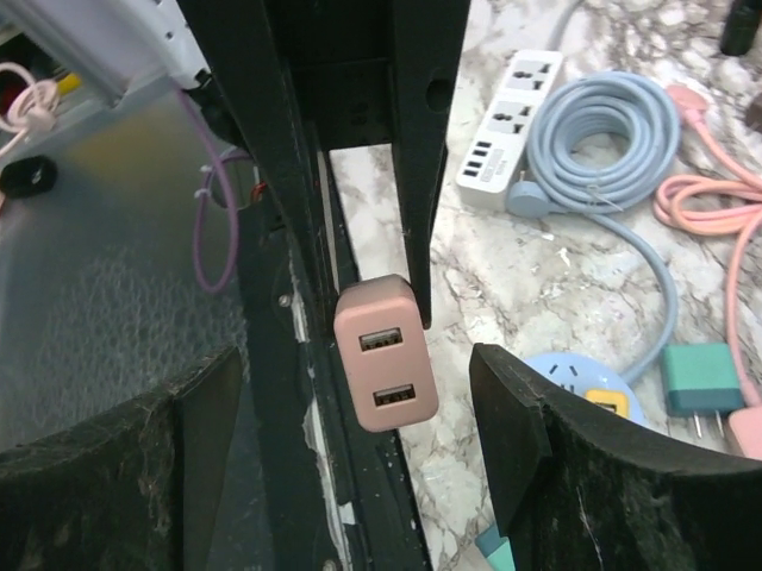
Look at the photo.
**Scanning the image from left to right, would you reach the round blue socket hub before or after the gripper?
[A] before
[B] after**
B

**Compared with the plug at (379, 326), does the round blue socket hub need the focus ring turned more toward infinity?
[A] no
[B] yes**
B

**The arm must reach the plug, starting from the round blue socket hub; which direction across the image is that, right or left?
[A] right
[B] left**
B

